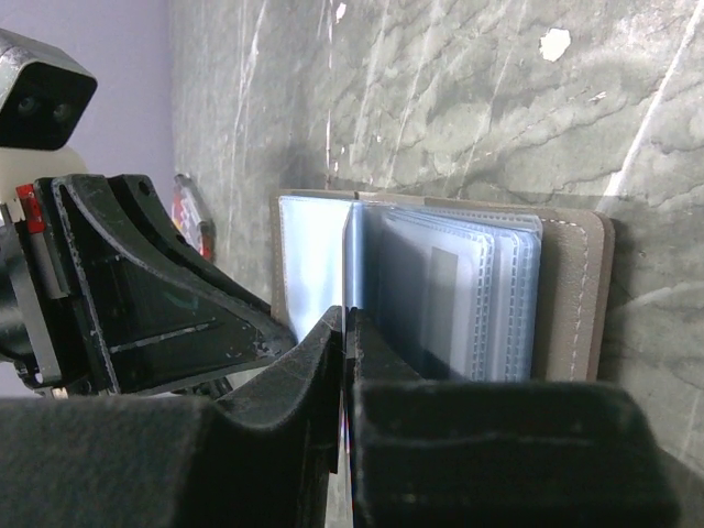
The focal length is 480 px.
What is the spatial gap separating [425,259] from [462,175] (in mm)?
25

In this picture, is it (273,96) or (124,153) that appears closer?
(273,96)

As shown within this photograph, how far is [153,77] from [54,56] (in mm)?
470

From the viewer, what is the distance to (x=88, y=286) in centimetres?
20.0

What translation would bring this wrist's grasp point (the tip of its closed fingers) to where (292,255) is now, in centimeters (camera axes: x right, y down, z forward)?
(-2.4, -2.1, 5.4)

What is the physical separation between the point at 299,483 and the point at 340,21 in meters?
0.178

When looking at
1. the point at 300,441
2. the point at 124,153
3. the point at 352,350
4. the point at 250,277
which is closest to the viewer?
the point at 300,441

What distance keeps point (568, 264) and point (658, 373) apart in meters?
0.026

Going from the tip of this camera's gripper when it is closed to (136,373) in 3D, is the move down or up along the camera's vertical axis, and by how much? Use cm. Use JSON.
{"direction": "down", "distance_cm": 3.0}

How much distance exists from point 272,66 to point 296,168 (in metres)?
0.067

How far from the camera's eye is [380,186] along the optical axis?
0.170 m

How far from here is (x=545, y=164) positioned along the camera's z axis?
0.105 m

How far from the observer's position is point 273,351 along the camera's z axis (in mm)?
214

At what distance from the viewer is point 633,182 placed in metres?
0.087

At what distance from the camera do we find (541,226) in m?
0.100

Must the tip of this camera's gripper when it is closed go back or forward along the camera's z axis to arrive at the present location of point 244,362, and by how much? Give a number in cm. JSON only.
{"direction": "forward", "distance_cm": 6.6}

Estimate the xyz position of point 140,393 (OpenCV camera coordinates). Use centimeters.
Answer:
(-9.2, 5.6, 21.0)

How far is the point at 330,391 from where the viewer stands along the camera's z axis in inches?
4.17

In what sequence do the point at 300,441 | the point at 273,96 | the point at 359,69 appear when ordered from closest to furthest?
the point at 300,441
the point at 359,69
the point at 273,96

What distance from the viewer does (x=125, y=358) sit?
0.684 ft

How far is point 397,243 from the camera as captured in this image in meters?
0.141

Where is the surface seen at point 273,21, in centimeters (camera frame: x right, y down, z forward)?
(-4.3, -13.2, 25.9)

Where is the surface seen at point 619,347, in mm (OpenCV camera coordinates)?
(53, 16, 92)

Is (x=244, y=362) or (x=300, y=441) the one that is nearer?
(x=300, y=441)

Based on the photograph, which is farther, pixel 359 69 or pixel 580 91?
pixel 359 69

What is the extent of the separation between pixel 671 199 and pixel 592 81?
0.029 meters

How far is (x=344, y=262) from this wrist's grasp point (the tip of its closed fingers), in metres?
0.022
